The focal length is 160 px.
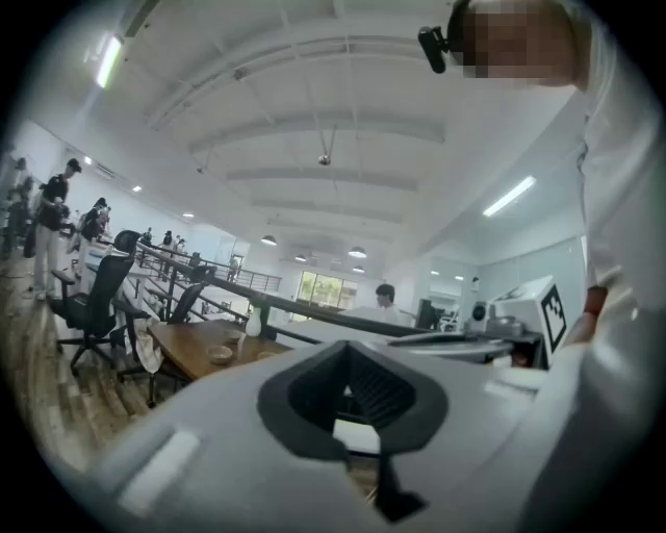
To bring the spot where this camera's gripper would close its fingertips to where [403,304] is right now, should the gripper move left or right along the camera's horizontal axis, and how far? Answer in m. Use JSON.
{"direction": "right", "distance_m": 1.520}

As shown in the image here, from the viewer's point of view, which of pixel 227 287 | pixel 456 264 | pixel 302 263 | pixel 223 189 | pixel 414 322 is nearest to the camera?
pixel 227 287

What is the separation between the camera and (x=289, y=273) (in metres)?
6.275

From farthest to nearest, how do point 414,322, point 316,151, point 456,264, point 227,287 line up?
point 456,264, point 316,151, point 414,322, point 227,287

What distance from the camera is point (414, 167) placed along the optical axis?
2696 millimetres

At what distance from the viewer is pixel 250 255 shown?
221.22 inches

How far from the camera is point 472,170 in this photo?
1.124 meters

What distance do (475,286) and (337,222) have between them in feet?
16.223

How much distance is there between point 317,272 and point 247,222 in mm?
3349

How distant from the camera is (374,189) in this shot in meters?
3.636

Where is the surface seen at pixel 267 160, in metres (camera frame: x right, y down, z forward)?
(-1.841, -2.527, 3.259)

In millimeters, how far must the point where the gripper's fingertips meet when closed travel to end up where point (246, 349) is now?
950

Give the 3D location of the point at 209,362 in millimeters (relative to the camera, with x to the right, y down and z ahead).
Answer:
(-582, 437, 496)

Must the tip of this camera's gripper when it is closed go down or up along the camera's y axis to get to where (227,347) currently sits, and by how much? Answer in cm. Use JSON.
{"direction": "down", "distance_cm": 41.1}

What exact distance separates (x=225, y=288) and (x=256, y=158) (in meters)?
3.658

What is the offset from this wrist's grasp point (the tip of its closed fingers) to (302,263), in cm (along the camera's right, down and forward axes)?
(-164.2, -2.3, 613.8)

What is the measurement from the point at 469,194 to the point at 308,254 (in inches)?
222.37

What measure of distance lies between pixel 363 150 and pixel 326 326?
3.264m

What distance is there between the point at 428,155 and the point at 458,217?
1702mm

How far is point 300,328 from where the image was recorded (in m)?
2.491

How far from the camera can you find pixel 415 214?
3.176 metres

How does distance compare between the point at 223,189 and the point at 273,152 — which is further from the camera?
the point at 223,189

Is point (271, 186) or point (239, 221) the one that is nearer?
point (271, 186)

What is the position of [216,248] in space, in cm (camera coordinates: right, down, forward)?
(-470.9, -55.7, 495.8)

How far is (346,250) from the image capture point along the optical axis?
237.17 inches

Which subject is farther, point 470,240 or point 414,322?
point 470,240

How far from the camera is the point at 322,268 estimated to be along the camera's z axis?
614.0 cm
